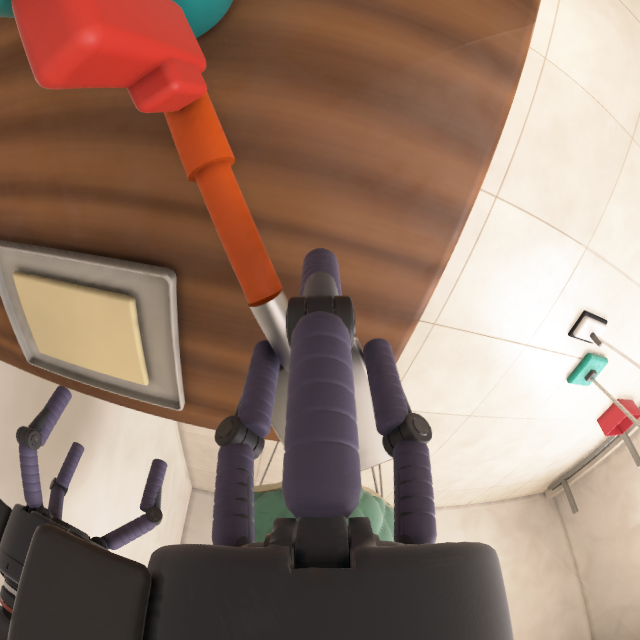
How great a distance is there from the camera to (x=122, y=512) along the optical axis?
35.23 inches

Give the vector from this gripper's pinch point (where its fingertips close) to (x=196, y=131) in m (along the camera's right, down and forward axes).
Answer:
(-0.050, -0.084, -0.030)

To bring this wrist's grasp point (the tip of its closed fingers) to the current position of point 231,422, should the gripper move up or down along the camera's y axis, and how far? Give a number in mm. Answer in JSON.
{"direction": "down", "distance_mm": 30}

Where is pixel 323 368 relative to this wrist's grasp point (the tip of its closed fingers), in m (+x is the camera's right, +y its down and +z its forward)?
(0.000, 0.001, -0.073)

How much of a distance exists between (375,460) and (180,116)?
0.655 feet

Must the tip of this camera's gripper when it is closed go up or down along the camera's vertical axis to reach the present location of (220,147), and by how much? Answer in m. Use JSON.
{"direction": "up", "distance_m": 0.078}

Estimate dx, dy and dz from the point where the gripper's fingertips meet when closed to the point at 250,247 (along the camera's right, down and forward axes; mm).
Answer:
(-28, -37, -14)

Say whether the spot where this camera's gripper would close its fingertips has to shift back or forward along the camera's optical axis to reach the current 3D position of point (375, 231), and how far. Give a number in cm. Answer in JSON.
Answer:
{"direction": "forward", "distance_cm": 5.8}

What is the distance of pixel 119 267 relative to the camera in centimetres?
18.9

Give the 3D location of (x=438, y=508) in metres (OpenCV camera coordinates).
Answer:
(1.255, 1.997, 2.710)

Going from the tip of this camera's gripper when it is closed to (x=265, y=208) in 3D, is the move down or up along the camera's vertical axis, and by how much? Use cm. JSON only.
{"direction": "up", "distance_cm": 7.7}

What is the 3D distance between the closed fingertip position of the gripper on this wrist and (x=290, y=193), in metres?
0.096

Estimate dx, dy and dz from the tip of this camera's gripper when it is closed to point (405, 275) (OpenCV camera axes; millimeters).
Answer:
(59, -39, 77)

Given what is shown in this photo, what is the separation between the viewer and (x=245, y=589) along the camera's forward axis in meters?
0.029

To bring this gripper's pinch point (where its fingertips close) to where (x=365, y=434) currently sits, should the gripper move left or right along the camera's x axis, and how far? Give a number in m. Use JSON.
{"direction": "right", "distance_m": 0.024}

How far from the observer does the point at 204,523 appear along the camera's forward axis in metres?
2.131

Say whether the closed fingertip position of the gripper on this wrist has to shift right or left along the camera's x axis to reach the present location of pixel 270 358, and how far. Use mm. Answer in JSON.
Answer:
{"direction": "left", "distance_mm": 23}

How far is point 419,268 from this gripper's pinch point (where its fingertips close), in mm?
109

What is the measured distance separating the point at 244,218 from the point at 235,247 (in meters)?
0.012
